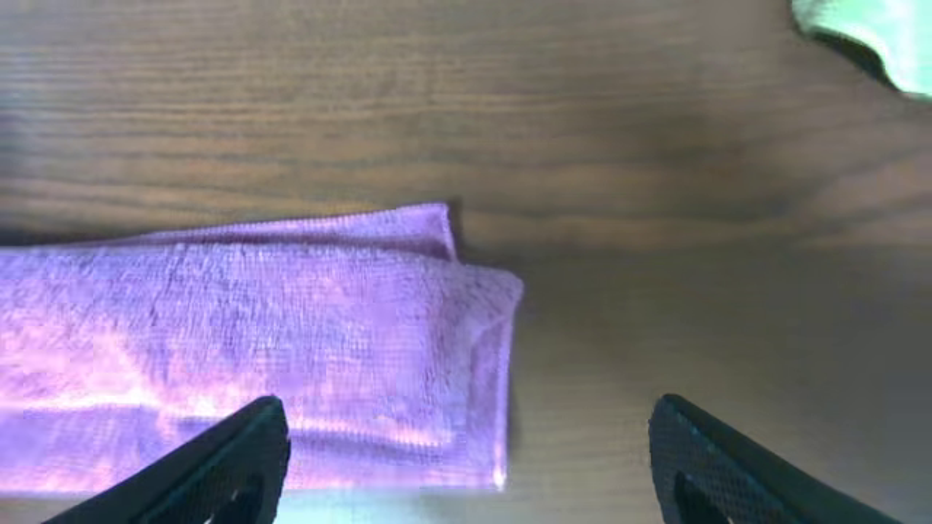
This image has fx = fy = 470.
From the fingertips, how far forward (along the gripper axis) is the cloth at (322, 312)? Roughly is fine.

About 11 centimetres.

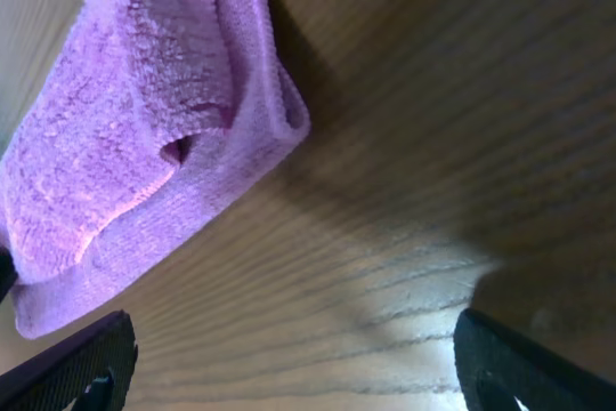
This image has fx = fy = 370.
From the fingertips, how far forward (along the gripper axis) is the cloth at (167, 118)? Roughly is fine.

About 4 centimetres.

